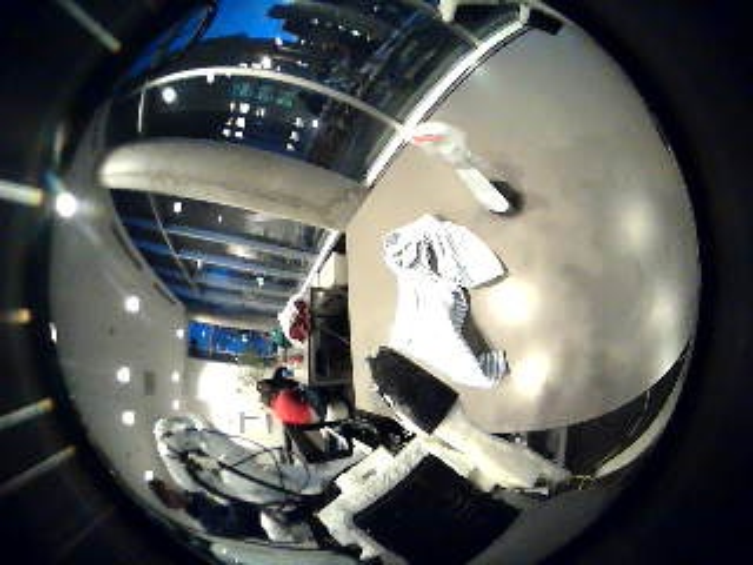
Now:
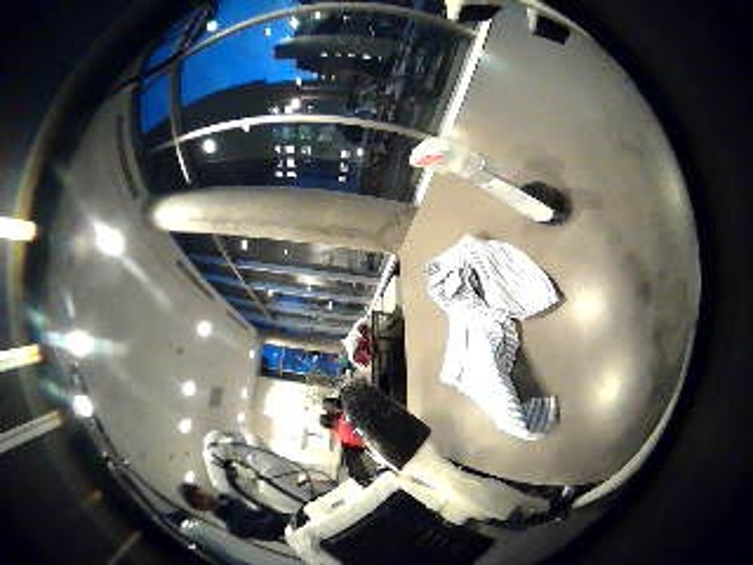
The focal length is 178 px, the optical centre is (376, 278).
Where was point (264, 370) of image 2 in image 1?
[193, 351]
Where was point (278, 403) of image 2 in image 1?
[211, 387]
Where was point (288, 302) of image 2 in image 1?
[217, 275]
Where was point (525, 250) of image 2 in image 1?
[477, 232]
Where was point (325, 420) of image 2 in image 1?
[267, 400]
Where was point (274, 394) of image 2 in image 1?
[205, 376]
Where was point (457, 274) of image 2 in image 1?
[415, 247]
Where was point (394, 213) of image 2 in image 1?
[344, 188]
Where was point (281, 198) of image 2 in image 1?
[227, 156]
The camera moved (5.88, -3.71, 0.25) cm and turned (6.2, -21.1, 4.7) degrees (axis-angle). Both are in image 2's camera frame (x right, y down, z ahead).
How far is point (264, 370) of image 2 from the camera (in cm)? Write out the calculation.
Match in image 1: (193, 351)
Lens distortion: too large to triangulate
Depth by eye ≈ 559.6 cm
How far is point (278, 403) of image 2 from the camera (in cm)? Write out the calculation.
Match in image 1: (211, 387)
Lens distortion: too large to triangulate
Depth by eye ≈ 483.7 cm
